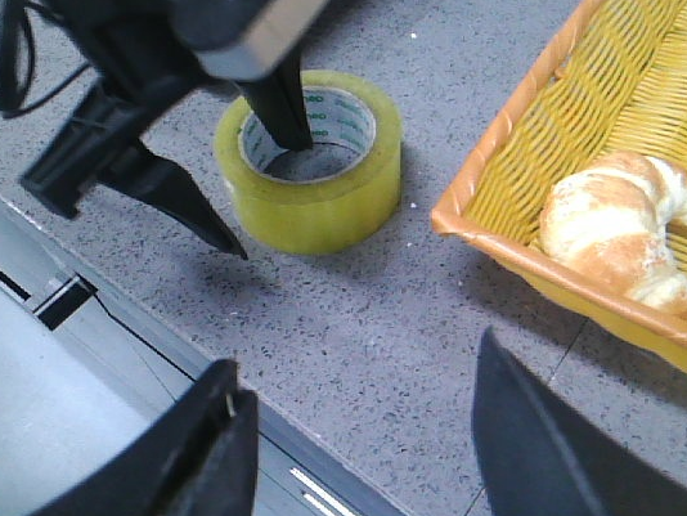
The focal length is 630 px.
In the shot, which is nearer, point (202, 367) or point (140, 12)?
point (140, 12)

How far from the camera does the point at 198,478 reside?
84 mm

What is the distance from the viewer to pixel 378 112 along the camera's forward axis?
373mm

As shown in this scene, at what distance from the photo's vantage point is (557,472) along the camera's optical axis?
2.98 inches

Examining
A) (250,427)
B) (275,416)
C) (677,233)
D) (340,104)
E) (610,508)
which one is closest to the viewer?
(610,508)

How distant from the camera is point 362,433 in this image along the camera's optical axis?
31.4 centimetres

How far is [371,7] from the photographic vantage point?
512mm

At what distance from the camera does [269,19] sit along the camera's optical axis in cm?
19.7

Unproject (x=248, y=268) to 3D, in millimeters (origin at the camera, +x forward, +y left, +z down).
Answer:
(375, 56, 6)

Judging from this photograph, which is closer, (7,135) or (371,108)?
(371,108)

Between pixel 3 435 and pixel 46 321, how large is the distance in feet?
2.587

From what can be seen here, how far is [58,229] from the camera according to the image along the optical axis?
1.315ft

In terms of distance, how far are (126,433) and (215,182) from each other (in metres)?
0.993

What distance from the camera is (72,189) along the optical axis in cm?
25.9

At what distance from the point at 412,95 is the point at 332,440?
25.2cm

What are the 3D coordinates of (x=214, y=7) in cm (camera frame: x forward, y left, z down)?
(19.8, 4.1, -7.9)

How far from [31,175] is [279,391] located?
0.156 meters

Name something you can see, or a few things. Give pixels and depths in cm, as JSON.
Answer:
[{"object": "croissant", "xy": [623, 236], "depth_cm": 29.1}]
